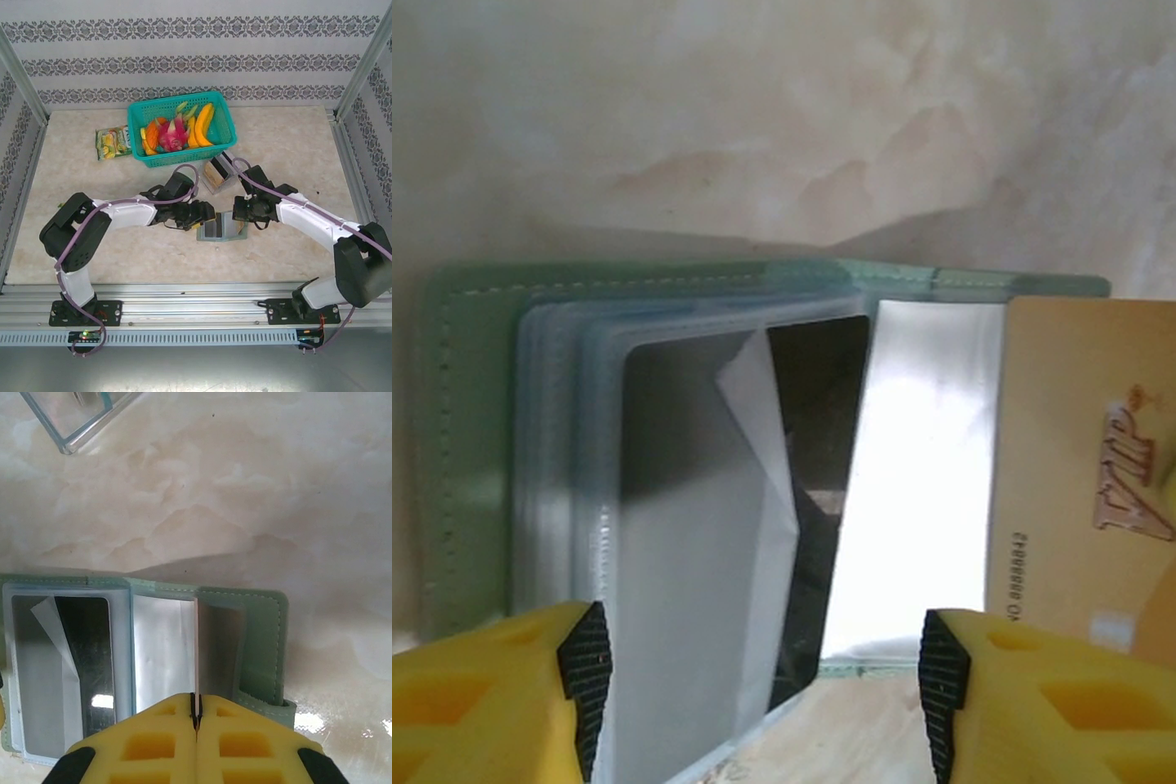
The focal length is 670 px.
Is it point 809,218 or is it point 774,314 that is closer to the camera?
point 774,314

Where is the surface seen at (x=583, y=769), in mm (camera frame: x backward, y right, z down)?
(-82, -25, 48)

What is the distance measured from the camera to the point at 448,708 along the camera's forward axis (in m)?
0.070

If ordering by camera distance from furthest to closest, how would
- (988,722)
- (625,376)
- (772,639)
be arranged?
(772,639), (625,376), (988,722)

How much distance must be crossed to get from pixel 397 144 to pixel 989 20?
0.424ft

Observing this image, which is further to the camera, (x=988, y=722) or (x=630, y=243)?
(x=630, y=243)

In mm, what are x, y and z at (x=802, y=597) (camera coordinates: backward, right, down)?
(-129, 4, 40)

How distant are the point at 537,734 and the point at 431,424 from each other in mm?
43

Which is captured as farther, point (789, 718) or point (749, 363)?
point (789, 718)

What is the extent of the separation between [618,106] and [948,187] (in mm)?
89

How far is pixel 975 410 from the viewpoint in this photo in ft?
0.511

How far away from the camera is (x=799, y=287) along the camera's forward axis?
125 mm

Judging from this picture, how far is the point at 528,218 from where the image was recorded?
88 mm

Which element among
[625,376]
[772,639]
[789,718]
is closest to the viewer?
[625,376]

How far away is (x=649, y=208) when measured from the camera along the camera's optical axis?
102 millimetres

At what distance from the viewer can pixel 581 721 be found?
80 mm

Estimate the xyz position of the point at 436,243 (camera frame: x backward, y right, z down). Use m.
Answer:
(-0.081, -0.044, -0.019)

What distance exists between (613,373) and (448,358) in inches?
0.86

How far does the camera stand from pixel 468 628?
9.9cm

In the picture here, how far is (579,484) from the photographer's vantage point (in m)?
0.092

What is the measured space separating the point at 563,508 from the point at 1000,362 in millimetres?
105

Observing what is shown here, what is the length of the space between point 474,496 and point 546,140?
0.166 ft

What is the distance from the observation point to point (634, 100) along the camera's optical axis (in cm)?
9.5
